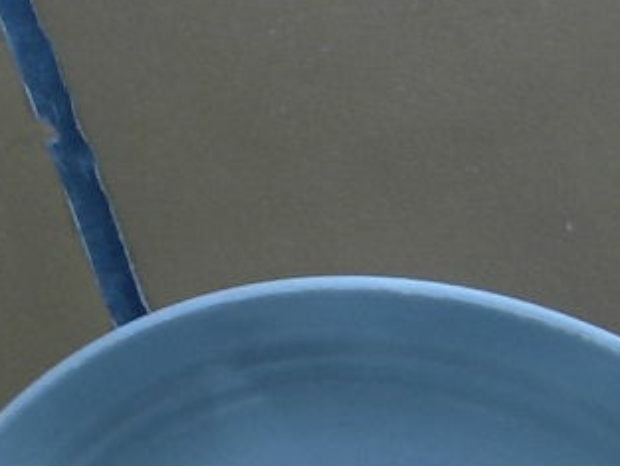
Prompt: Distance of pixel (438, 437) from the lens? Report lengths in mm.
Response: 178

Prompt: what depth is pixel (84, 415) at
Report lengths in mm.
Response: 180

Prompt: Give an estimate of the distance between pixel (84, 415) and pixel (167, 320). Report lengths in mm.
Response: 29

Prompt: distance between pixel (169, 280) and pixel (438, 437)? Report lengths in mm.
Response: 66

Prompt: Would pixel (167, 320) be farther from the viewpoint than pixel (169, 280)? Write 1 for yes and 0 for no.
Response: 0

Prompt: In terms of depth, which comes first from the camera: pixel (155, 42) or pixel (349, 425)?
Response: pixel (349, 425)

